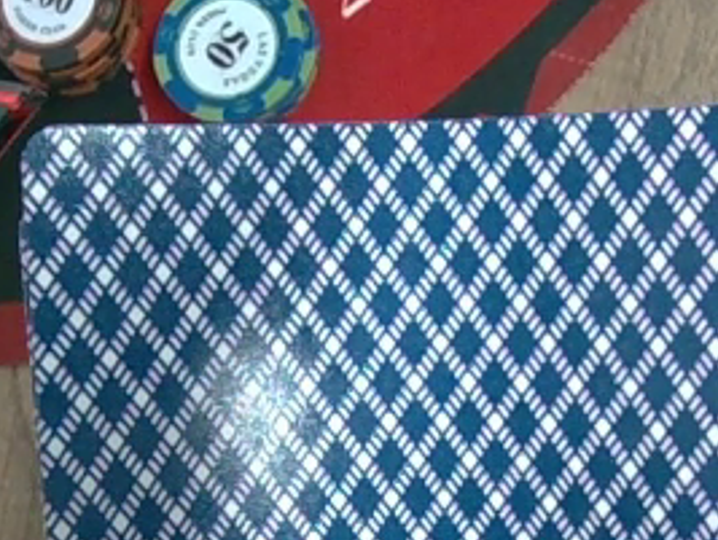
In this image, the depth of the spot at (98, 522) is roughly 8 centimetres.
In this image, the depth of the spot at (563, 162) is roughly 7 centimetres.
In this image, the depth of the spot at (566, 68) is roughly 27 centimetres.
In this image, the depth of the spot at (703, 127) is roughly 7 centimetres.
In this image, the depth of the spot at (633, 441) is roughly 7 centimetres.
In this image, the depth of the spot at (606, 138) is roughly 7 centimetres.
